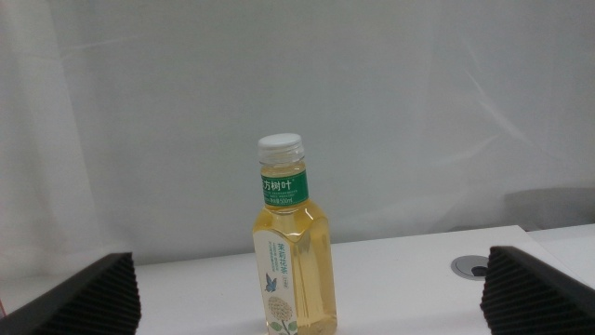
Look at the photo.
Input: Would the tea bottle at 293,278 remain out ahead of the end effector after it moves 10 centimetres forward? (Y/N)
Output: Y.
